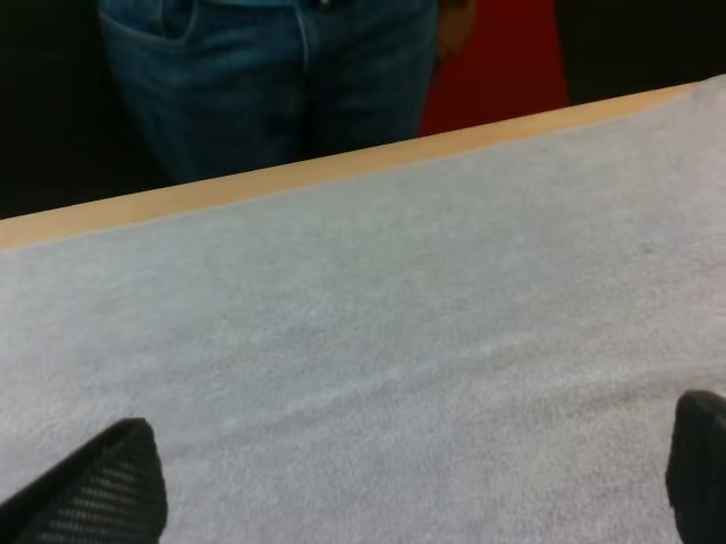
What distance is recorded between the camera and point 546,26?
962mm

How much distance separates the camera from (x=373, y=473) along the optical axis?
1.278ft

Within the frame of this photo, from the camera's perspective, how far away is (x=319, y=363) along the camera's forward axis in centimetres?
44.2

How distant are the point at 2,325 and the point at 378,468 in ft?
0.92

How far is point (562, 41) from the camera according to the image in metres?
0.99

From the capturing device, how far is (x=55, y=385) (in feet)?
1.44

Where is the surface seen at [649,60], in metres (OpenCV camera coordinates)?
(0.417, -0.342, 1.068)

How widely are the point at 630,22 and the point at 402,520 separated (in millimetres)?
891

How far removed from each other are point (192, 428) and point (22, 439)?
4.00 inches

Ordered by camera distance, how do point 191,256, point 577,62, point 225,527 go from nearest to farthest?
point 225,527
point 191,256
point 577,62

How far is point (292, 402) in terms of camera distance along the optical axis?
421 mm

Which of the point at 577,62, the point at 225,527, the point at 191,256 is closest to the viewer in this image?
the point at 225,527

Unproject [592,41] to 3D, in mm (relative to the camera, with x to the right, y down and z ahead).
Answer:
(311, -351, 1007)

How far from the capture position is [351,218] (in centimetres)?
54.1

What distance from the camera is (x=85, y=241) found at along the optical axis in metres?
0.53

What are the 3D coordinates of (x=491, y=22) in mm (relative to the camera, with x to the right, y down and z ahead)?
(152, -348, 924)

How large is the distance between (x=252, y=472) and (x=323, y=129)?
42.6 cm

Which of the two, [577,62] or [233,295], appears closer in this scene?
[233,295]

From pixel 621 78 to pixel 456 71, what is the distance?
11.45 inches

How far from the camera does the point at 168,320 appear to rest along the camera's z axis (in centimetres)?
47.0

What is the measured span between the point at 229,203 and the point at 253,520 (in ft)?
0.89

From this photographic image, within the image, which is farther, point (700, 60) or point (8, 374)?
point (700, 60)
